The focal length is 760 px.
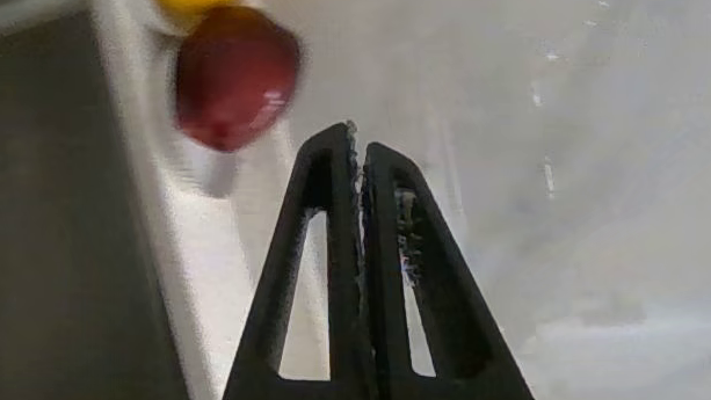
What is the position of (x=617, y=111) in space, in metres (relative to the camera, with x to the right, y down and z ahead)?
(0.167, -0.057, 0.504)

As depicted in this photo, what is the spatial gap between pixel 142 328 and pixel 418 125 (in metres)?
0.23

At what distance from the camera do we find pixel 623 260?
1.722ft

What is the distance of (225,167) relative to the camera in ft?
1.63

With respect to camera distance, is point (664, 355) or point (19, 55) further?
point (664, 355)

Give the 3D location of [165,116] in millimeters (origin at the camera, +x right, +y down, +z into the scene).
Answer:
(-114, -50, 443)

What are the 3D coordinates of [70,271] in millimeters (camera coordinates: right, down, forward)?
(-175, 44, 447)

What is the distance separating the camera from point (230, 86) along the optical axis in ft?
1.45

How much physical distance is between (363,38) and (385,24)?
0.02m

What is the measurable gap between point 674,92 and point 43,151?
0.39 m

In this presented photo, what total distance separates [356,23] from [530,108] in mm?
129

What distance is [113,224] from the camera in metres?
0.44

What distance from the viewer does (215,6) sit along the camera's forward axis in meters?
0.47

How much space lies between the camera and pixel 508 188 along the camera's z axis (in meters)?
0.53

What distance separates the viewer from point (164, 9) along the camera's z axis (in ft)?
1.48

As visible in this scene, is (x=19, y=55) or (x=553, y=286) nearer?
(x=19, y=55)

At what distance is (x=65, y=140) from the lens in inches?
17.04

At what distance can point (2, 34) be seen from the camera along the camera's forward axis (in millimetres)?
423

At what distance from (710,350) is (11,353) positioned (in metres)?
0.46

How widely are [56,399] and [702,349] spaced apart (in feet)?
1.40
